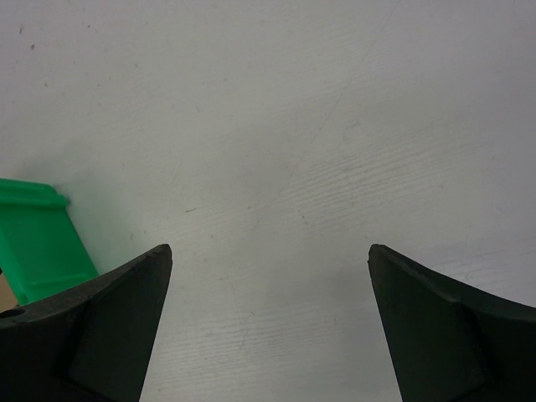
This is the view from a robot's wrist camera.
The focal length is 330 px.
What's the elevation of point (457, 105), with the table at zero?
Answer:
0.0 cm
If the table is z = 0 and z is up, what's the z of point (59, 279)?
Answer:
4.3 cm
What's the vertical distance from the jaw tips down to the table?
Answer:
9.9 cm
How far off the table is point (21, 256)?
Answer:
6.1 cm
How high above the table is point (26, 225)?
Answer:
4.5 cm
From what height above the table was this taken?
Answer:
24.4 cm
